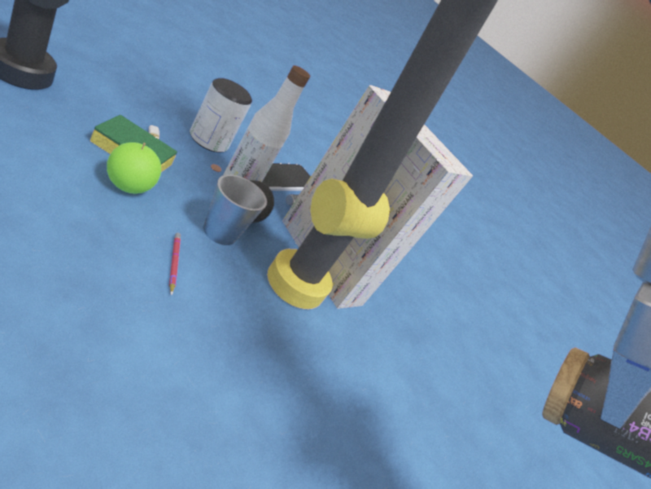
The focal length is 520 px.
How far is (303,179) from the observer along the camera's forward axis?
1010mm

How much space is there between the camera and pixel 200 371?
1.886ft

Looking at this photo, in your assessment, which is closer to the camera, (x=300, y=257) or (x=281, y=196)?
(x=300, y=257)

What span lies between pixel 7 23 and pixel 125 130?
0.325 meters

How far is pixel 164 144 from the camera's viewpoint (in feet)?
2.651

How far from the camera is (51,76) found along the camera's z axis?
789mm

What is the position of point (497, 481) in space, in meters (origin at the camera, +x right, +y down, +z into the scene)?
(0.231, 0.317, 0.697)

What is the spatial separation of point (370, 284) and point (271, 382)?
0.765ft

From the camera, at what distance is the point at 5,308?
1.668ft

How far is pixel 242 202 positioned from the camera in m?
0.769

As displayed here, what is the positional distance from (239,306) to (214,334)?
6.7 cm

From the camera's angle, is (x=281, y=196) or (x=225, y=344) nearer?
(x=225, y=344)

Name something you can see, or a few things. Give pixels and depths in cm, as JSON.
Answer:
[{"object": "bottle", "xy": [268, 129], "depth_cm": 77.5}, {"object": "pen", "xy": [174, 262], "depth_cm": 66.3}, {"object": "cup", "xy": [229, 213], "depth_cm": 70.8}, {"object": "jar", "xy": [585, 407], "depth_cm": 40.6}]

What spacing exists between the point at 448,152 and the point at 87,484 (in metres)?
0.557

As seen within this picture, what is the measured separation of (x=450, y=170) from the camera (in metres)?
0.649

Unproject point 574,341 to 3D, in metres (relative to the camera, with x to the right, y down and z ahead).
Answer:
(0.551, 0.213, 1.148)

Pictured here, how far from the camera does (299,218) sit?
84.5 cm

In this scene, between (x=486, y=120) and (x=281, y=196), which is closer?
(x=281, y=196)
